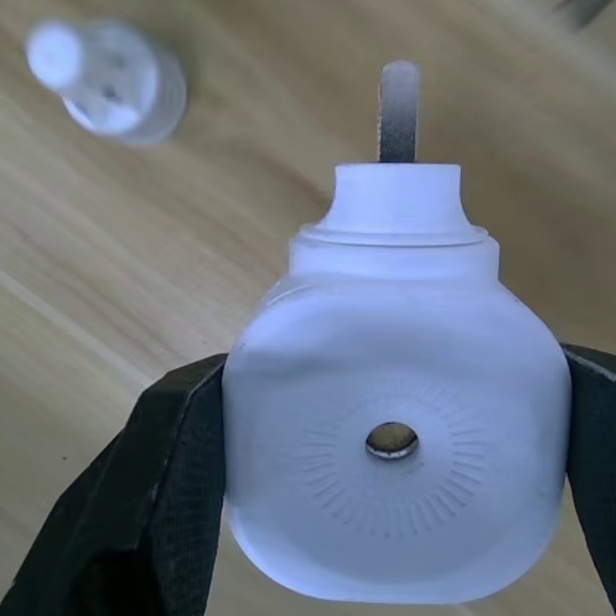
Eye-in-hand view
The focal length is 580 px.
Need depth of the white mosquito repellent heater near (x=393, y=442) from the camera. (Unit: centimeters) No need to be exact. roughly 9 cm
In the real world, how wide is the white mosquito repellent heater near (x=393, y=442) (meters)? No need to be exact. roughly 0.05 m
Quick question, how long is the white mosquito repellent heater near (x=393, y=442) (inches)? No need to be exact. roughly 3 in
